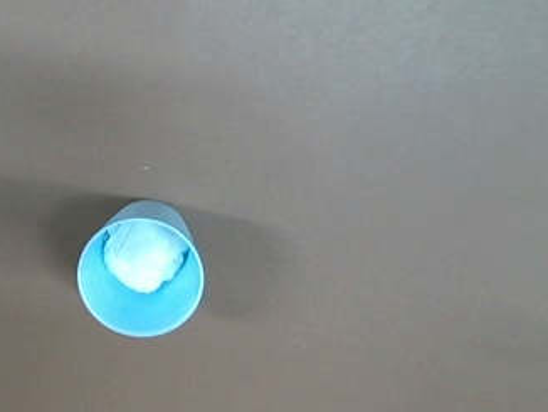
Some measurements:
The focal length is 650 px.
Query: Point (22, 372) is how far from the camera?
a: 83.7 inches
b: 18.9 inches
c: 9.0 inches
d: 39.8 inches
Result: b: 18.9 inches
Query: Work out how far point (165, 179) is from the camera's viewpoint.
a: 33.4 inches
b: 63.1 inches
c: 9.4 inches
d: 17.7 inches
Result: d: 17.7 inches
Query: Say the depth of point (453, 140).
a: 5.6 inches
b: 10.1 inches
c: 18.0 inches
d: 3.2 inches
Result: c: 18.0 inches
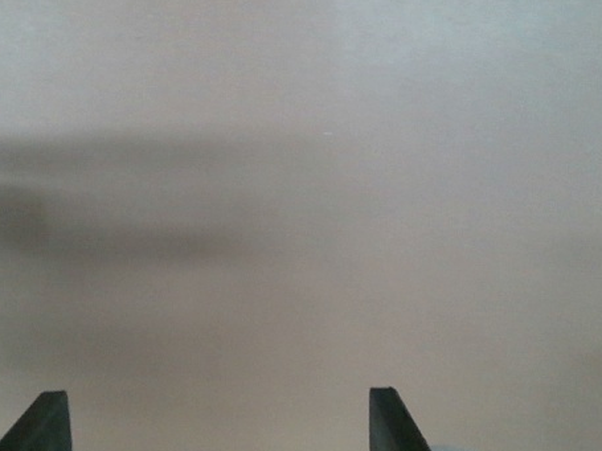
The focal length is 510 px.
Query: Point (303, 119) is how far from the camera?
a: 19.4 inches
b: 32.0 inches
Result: a: 19.4 inches
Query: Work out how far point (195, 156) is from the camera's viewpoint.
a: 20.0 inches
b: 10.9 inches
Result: a: 20.0 inches
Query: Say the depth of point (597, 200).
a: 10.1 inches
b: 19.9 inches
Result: b: 19.9 inches
